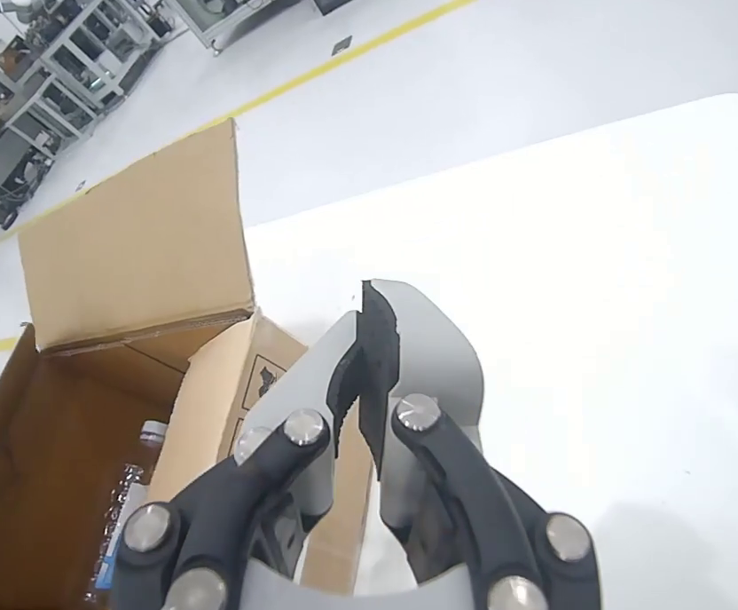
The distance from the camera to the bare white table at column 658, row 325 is 28.1 centimetres.
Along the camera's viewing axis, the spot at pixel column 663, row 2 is 129.0 centimetres out.
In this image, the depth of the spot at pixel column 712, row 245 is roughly 28.6 centimetres.
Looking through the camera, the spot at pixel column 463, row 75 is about 161.1 centimetres away.
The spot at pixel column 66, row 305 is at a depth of 36.3 centimetres.
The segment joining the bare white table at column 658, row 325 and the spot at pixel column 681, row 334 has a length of 1.5 centimetres.
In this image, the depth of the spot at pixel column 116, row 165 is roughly 332.4 centimetres.
